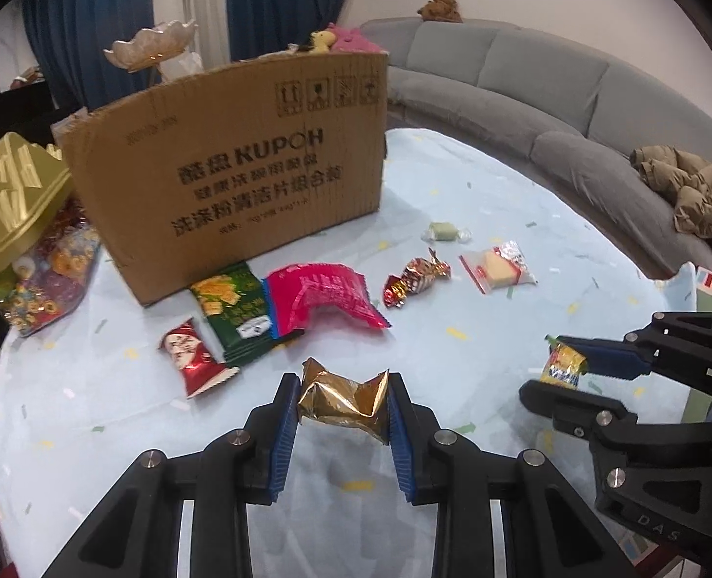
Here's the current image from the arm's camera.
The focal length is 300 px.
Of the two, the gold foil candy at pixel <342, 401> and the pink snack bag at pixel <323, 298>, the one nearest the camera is the gold foil candy.
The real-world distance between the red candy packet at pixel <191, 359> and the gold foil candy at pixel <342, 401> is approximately 10 cm.
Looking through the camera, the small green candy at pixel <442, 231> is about 25 cm away.
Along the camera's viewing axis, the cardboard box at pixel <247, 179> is 19 cm out.
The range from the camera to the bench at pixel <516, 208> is 31 cm.
